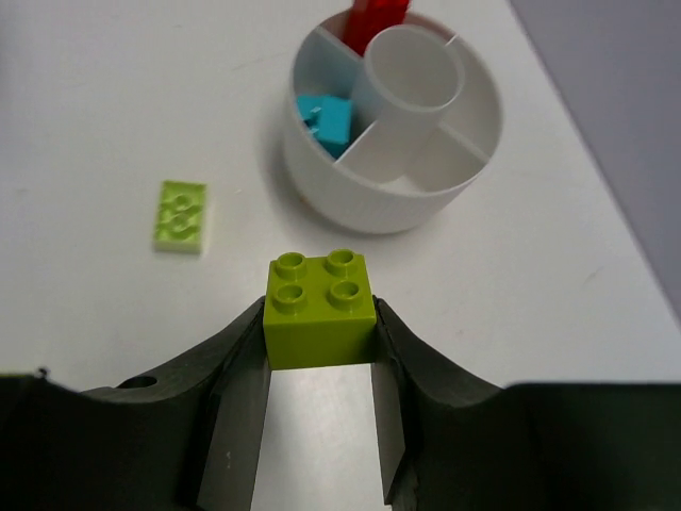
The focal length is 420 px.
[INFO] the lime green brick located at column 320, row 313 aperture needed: 3 centimetres
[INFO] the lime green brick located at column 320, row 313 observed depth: 12 centimetres
